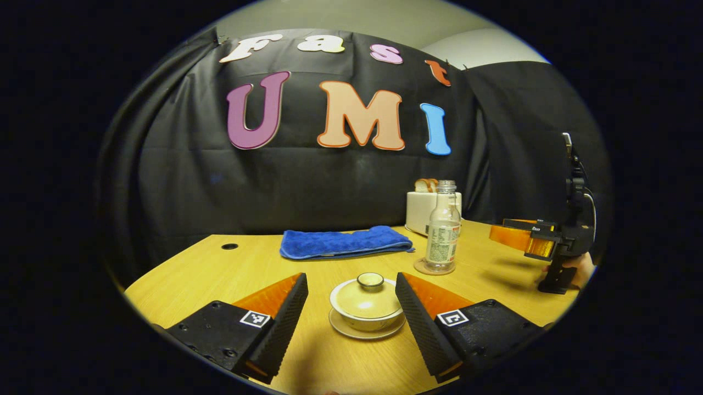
farther from lens, the folded blue towel seen at [344, 242] or the wooden counter seen at [483, 274] = folded blue towel
farther from lens, the teacup seen at [367, 307] or the white toaster seen at [420, 211] = white toaster
farther from lens, the round coaster seen at [433, 269] or the point at [317, 331] = round coaster seen at [433, 269]
farther from lens, the point at [338, 160] or the point at [447, 220] = point at [338, 160]
farther from lens, the point at [221, 259] or the point at [324, 183] = point at [324, 183]
